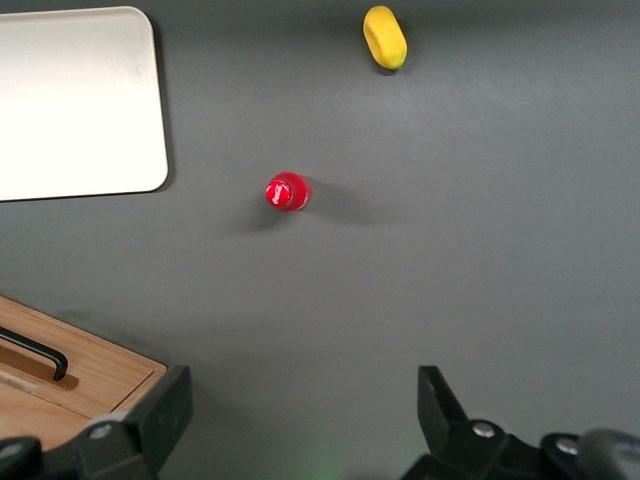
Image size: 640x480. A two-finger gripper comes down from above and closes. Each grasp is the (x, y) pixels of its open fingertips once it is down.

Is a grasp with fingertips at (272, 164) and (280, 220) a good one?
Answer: Yes

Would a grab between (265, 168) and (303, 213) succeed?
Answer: Yes

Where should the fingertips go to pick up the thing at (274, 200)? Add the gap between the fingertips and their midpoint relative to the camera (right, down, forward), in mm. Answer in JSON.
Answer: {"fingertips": [[284, 215], [287, 170]], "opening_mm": 55, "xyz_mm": [-46, -58, 468]}

